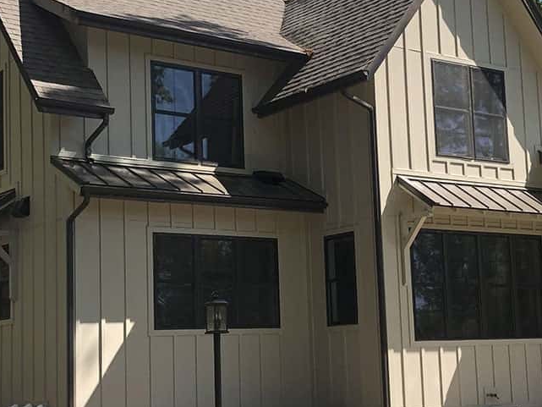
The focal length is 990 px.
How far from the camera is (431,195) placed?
1371cm

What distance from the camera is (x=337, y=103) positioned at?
1474 centimetres

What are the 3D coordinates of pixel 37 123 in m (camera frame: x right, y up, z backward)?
(-3.23, 1.10, -13.74)

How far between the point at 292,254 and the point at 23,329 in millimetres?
4030

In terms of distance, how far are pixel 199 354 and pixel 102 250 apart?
2.00 meters

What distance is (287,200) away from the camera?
563 inches

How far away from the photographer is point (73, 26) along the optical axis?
14.3m

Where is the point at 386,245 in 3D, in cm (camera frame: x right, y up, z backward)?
(162, -59, -1376)

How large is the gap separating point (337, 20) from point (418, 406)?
255 inches

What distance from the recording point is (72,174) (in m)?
12.7

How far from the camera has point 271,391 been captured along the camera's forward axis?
14.3 meters

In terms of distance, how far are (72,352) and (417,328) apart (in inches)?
188

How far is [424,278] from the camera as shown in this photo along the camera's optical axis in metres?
14.2

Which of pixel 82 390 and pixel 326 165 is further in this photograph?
pixel 326 165

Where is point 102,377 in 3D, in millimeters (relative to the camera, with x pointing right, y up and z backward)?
(-2154, -2231, -12772)

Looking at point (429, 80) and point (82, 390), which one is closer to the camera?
point (82, 390)

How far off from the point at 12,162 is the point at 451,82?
6.72 meters

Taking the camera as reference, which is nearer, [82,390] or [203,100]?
[82,390]

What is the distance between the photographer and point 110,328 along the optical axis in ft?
42.5

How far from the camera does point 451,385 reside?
46.3 feet

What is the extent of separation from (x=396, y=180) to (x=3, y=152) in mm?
5803
